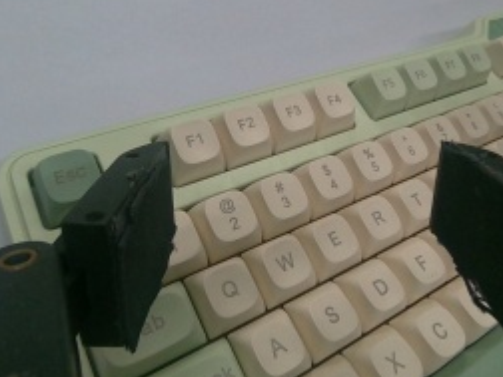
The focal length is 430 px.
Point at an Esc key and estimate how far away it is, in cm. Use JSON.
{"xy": [64, 182], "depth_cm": 11.7}
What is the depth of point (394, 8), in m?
0.278
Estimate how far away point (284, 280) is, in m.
0.124
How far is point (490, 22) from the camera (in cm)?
23.4
